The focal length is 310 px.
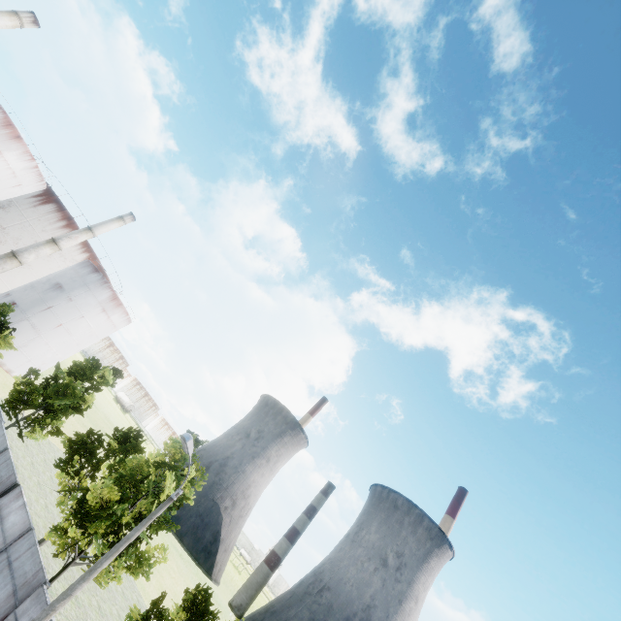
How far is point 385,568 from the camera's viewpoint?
2741 inches

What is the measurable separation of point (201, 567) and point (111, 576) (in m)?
81.2

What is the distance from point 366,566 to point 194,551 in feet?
136

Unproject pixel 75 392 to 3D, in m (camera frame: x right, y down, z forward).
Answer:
(-17.58, 6.13, 23.20)

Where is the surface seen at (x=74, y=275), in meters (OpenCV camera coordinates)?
(-37.71, -5.65, 49.56)

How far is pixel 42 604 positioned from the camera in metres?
11.2

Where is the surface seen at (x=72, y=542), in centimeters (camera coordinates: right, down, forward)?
(-1233, 1203, 1608)

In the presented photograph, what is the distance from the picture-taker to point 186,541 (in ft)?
249

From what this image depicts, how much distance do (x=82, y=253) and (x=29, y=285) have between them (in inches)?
1326

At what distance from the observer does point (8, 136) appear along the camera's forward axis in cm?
3681

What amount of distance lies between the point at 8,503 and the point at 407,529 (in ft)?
273

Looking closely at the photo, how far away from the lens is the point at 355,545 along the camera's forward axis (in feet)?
245

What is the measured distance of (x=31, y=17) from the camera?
3634 centimetres

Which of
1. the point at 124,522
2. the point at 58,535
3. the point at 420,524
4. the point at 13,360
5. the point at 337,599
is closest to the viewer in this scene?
the point at 58,535

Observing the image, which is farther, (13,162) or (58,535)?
(13,162)

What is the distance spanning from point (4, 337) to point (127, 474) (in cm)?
1537

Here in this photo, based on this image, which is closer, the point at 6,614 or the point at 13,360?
the point at 6,614

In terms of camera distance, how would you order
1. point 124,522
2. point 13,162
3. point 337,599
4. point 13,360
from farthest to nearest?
point 337,599 → point 13,360 → point 13,162 → point 124,522

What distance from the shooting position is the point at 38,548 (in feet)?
42.4

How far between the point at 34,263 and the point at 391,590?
352 feet

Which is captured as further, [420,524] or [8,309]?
[420,524]

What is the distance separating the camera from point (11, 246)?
222 ft

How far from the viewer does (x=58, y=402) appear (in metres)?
22.3
